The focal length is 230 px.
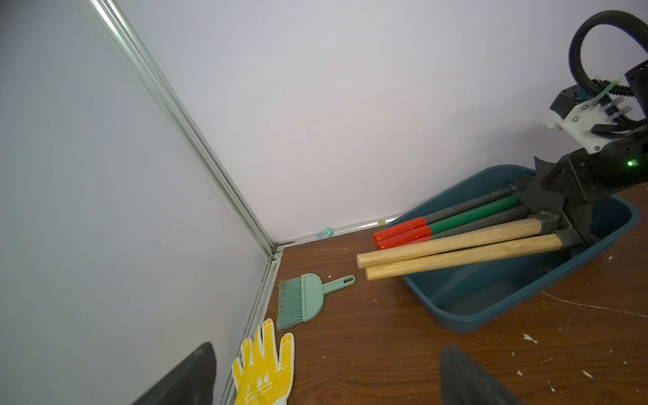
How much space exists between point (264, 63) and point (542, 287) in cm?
57.9

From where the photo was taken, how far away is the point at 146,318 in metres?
0.369

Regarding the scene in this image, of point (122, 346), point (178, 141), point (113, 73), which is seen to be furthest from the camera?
point (178, 141)

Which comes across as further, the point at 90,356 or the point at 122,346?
the point at 122,346

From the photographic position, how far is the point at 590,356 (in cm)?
29.7

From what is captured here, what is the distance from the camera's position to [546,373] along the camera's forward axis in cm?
29.9

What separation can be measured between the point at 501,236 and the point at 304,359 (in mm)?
401

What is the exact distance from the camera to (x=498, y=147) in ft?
1.642

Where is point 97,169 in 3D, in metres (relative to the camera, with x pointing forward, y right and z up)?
(0.348, -0.348, 0.073)

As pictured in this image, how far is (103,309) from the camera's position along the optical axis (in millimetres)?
321

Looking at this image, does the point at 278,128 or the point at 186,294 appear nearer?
the point at 186,294

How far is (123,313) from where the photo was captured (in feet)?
1.126

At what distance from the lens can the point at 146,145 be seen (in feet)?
1.397

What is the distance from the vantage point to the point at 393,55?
419 mm

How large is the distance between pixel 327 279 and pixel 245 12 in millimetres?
517

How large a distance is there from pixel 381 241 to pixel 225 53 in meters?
0.456

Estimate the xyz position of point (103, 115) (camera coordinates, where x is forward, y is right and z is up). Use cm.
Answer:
(36.9, -35.8, 16.0)

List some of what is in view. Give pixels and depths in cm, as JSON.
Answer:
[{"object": "yellow glove", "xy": [262, 368], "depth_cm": 43.7}, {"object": "teal brush", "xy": [305, 298], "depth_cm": 51.8}]
